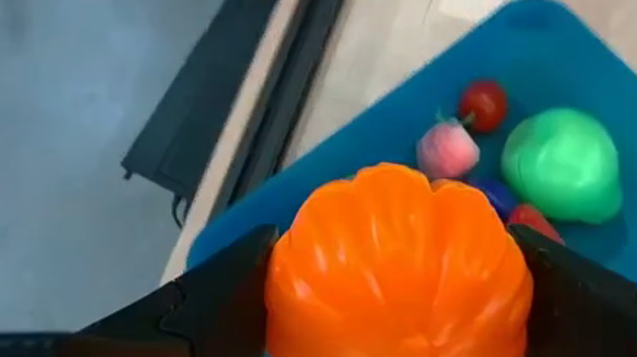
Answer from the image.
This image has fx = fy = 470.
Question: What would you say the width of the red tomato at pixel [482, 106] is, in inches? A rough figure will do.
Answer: Around 1 in

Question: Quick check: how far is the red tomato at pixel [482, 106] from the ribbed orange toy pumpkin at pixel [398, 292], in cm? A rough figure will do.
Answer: Around 17 cm

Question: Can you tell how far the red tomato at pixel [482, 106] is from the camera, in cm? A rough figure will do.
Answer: Around 23 cm

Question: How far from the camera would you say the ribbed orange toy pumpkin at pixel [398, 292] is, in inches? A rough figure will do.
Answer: Around 3 in

